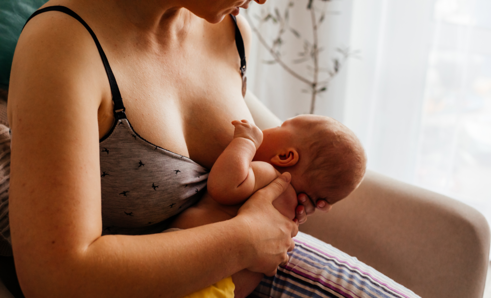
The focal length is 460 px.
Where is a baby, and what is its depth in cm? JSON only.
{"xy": [273, 156], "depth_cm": 62.4}
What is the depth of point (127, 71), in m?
0.484
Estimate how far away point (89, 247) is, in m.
0.408
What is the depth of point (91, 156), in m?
0.417
